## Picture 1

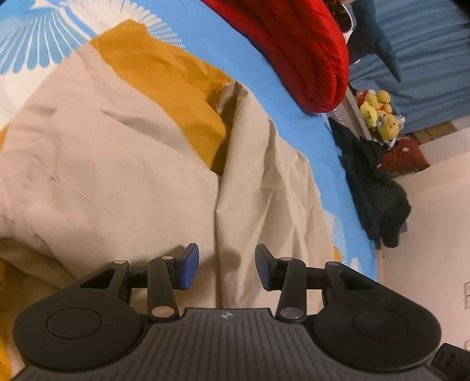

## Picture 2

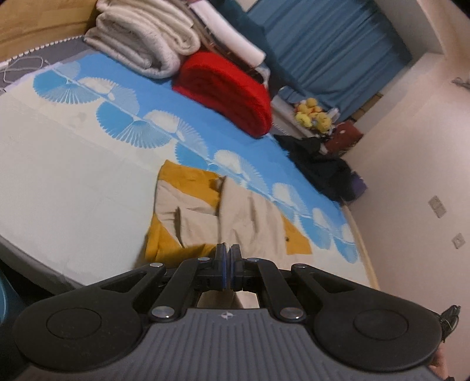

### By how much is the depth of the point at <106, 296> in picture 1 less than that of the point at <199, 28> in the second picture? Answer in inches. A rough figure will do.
32 in

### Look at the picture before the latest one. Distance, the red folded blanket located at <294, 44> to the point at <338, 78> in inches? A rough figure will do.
6 in

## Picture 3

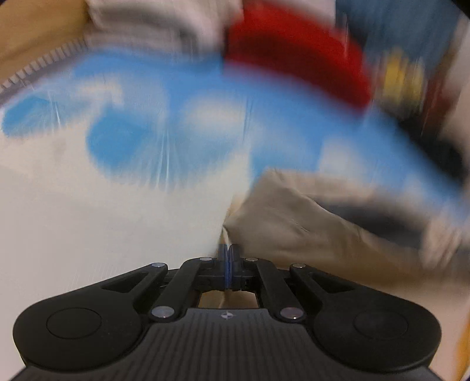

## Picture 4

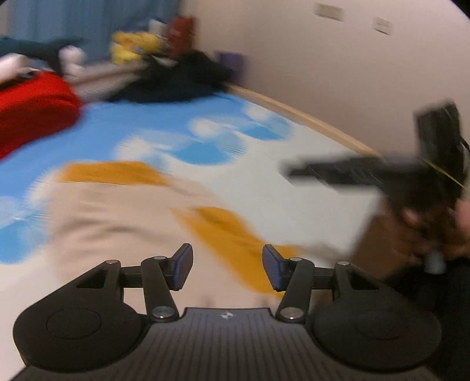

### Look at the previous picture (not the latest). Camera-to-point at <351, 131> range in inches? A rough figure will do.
25 in

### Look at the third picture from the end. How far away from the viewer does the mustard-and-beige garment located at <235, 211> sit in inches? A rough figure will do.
23 in

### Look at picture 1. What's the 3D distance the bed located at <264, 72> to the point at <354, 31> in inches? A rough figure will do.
19 in

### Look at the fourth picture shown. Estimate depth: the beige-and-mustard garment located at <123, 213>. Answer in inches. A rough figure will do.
14 in

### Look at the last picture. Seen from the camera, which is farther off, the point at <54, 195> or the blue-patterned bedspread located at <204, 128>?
The blue-patterned bedspread located at <204, 128>

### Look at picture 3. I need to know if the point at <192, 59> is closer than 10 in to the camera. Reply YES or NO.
NO

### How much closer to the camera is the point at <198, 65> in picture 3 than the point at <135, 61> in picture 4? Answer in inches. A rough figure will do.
22 in

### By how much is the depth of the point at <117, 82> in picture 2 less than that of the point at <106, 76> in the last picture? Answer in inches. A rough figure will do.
15 in

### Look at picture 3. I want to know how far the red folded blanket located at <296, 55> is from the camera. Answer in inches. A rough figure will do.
24 in

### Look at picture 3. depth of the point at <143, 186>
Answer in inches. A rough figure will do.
12 in

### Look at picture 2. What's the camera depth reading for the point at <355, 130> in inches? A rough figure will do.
69 in

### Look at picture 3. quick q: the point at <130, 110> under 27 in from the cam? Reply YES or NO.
YES

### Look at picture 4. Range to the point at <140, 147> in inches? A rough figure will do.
27 in

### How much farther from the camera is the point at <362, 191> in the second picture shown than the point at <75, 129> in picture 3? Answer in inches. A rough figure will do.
58 in

